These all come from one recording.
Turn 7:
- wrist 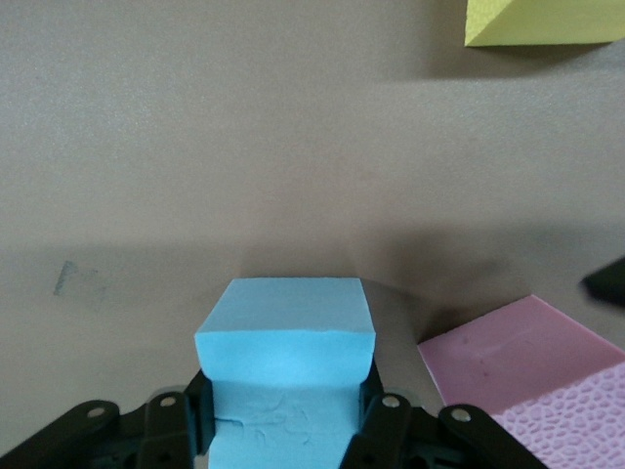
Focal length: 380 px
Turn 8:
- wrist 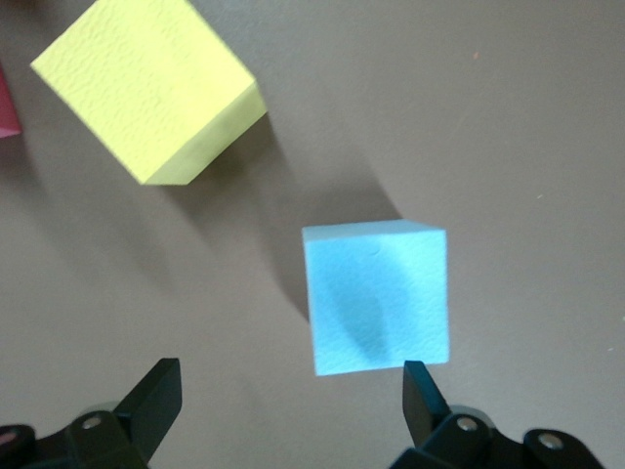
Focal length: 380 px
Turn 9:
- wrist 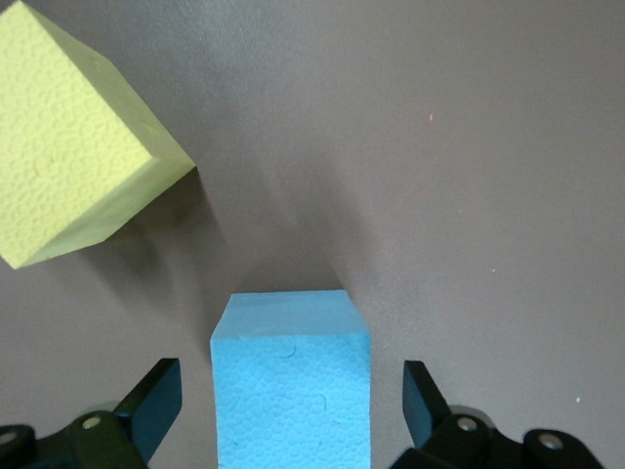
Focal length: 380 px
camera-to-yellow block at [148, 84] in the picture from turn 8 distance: 14 centimetres.
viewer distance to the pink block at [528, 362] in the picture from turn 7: 14 centimetres.
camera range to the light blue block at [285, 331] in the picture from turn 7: 12 centimetres.
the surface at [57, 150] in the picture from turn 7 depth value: 18 centimetres.
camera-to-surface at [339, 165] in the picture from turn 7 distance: 17 centimetres.
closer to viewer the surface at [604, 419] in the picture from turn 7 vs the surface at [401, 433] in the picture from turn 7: The surface at [401, 433] in the picture from turn 7.
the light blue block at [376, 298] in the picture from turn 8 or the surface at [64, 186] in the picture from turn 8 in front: The light blue block at [376, 298] in the picture from turn 8.
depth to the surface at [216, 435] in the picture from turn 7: 13 centimetres.
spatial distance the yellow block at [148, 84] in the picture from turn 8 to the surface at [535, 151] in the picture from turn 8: 21 centimetres.
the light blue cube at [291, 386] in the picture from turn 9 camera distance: 14 centimetres.
